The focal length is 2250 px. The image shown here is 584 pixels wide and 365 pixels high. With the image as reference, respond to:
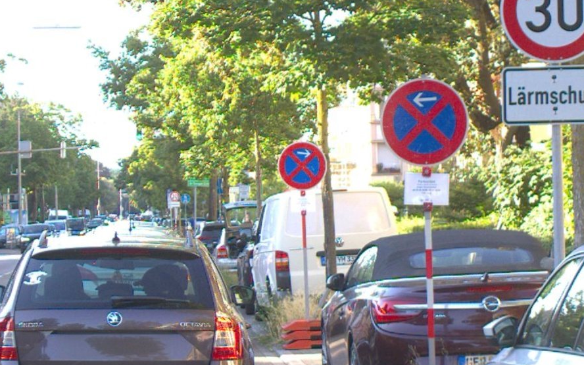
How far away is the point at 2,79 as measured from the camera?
224ft

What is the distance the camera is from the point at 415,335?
15783 millimetres

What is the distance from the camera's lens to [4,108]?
2860 inches

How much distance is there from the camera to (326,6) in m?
28.1

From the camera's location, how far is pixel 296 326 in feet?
93.8

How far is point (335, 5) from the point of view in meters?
28.1

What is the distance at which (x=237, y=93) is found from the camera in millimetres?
47014

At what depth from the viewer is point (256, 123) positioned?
50.1 m
